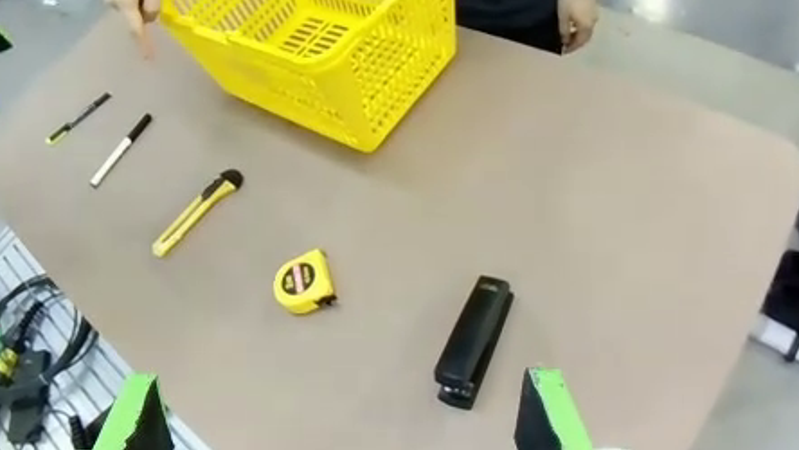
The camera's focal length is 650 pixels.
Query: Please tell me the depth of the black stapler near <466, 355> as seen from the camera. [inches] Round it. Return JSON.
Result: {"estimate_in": 21}
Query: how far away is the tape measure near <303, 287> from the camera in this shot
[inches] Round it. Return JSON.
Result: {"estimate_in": 26}
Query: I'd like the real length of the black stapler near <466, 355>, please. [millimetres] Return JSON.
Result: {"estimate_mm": 120}
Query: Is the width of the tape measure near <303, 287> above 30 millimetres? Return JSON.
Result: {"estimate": true}
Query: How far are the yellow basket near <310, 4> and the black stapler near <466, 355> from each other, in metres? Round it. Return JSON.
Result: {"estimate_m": 0.60}
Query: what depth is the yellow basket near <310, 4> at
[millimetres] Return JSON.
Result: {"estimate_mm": 951}
